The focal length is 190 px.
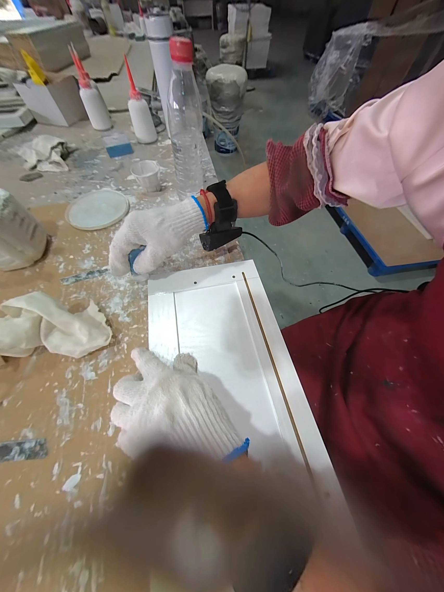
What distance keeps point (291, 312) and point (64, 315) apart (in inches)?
44.02

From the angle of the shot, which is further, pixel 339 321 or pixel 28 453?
pixel 339 321

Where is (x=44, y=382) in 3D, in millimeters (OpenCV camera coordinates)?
(-226, 109, 242)

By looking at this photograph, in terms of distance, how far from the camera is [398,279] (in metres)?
1.274

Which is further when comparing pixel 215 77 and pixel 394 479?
pixel 215 77

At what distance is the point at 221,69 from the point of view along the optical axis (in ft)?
5.539

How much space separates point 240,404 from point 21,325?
10.42 inches

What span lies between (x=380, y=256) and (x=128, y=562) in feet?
4.987

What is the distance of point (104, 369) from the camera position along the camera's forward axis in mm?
248

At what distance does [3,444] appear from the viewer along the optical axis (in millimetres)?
207

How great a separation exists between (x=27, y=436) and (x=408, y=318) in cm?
47.7

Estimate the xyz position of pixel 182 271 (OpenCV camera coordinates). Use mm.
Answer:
(-66, -40, 315)

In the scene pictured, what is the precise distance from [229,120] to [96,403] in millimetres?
2511

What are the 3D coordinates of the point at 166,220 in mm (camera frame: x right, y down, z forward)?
(-69, -94, 238)

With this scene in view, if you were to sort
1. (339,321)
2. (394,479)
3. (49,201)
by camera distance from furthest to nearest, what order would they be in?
(49,201) → (339,321) → (394,479)

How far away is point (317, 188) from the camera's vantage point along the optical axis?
24.2 centimetres

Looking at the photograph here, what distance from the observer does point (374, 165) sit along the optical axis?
0.656 feet

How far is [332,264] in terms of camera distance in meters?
1.350

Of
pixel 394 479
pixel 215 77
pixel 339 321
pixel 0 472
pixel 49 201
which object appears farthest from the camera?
pixel 215 77

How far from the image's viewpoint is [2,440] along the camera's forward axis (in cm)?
20.9

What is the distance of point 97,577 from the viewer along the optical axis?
0.162 metres

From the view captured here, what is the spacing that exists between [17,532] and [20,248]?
350mm

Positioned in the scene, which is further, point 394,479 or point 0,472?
point 394,479
